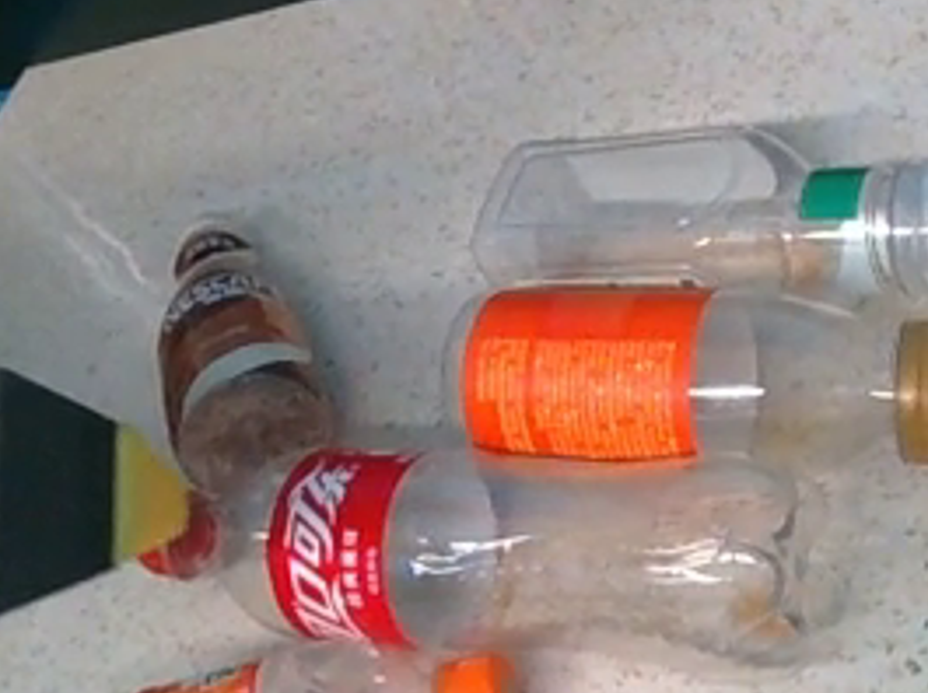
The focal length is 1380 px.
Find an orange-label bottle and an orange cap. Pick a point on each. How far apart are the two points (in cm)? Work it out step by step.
Orange-label bottle: at (572, 369), depth ≈ 40.8 cm
Orange cap: at (478, 691), depth ≈ 38.6 cm
Difference in the image plane ≈ 9.3 cm
Depth difference = 40.8 - 38.6 = 2.2 cm
Total distance = sqrt(difference in the image plane^2 + depth difference^2) = sqrt(9.3^2 + 2.2^2) = 9.6 cm
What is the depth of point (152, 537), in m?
0.341
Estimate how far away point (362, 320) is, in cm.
56.2
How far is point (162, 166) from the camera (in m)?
0.724
